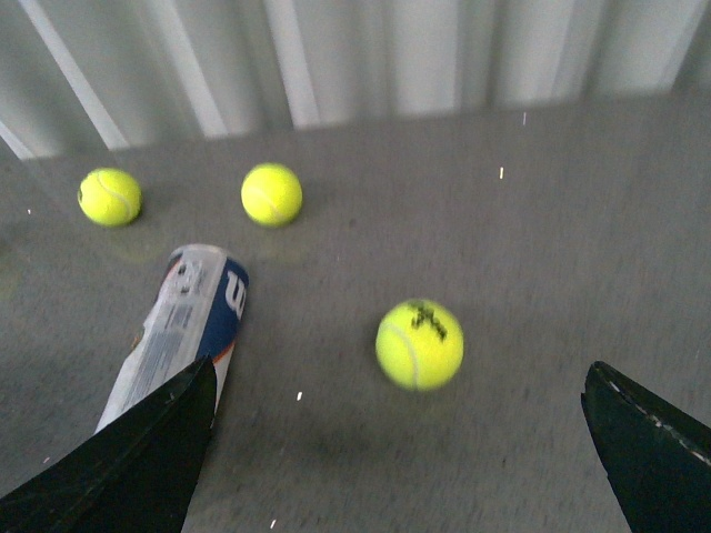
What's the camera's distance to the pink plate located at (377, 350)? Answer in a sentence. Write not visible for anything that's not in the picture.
not visible
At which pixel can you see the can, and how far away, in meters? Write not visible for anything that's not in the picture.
(183, 318), 0.346 meters
